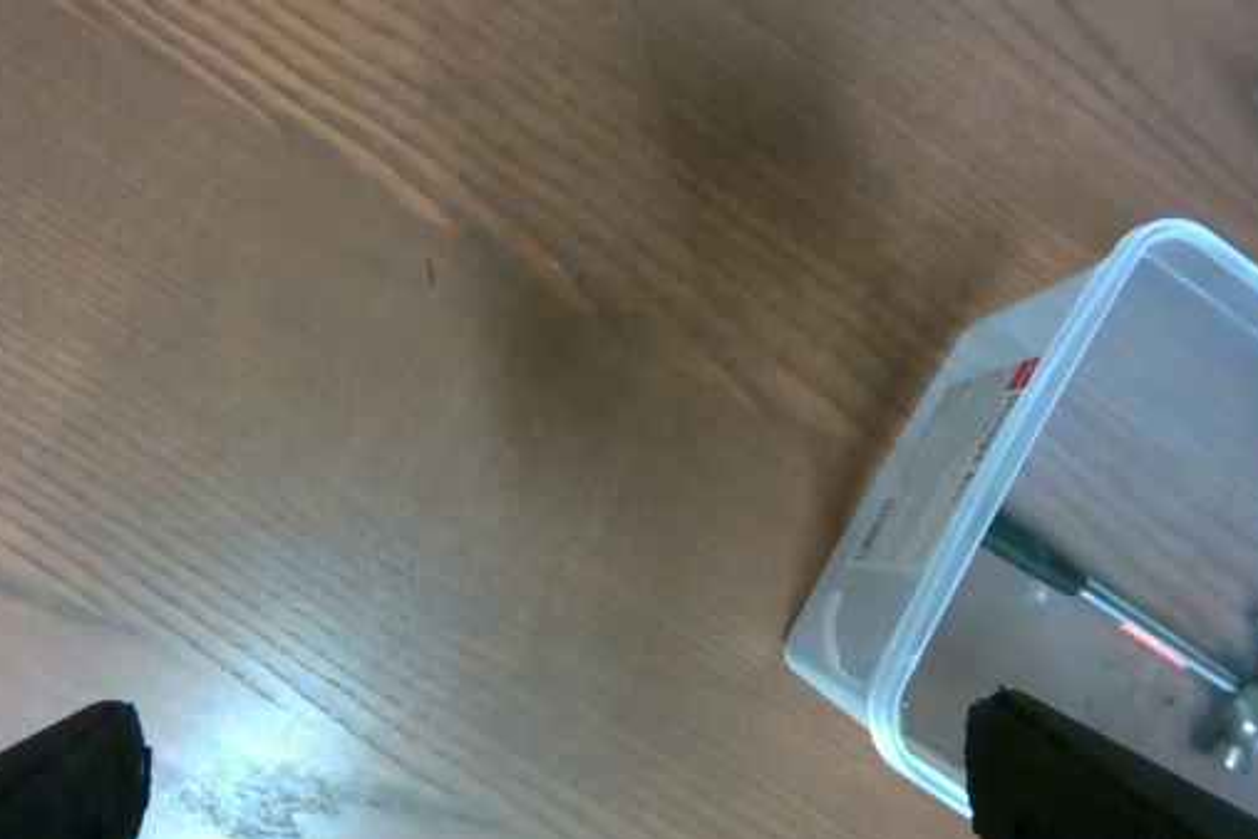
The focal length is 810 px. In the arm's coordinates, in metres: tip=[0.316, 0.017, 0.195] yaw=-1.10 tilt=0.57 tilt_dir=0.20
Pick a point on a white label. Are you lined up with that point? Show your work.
White label: at (971, 410)
Where the gripper would land: (487, 588)
Error right in the image ≈ 0.158 m
Error up in the image ≈ 0.064 m
Image right, in the arm's axes = (cos(yaw), sin(yaw)) = (cos(-1.10), sin(-1.10)) = (0.454, -0.891)
Image up, in the arm's axes = (-sin(yaw), cos(yaw)) = (0.891, 0.454)
Move = error right × image right + error up × image up = 0.158 × (0.454, -0.891) + 0.064 × (0.891, 0.454) = (0.129, -0.112) m
Goal = tip + move = (0.316, 0.017) + (0.129, -0.112) = (0.445, -0.095) m
Length of the move = √(0.129² + (-0.112)²) = 0.171 m
Lined up (within 0.02 m)? 0.171 ≥ 0.02, so no
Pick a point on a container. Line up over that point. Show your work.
Container: at (1142, 410)
Where the gripper would land: (487, 588)
Error right in the image ≈ 0.278 m
Error up in the image ≈ 0.075 m
Image right, in the arm's axes = (cos(yaw), sin(yaw)) = (cos(-1.10), sin(-1.10)) = (0.454, -0.891)
Image up, in the arm's axes = (-sin(yaw), cos(yaw)) = (0.891, 0.454)
Move = error right × image right + error up × image up = 0.278 × (0.454, -0.891) + 0.075 × (0.891, 0.454) = (0.193, -0.214) m
Goal = tip + move = (0.316, 0.017) + (0.193, -0.214) = (0.509, -0.197) m
Length of the move = √(0.193² + (-0.214)²) = 0.288 m
Lined up before the move (within 0.02 m)? 0.288 ≥ 0.02, so no
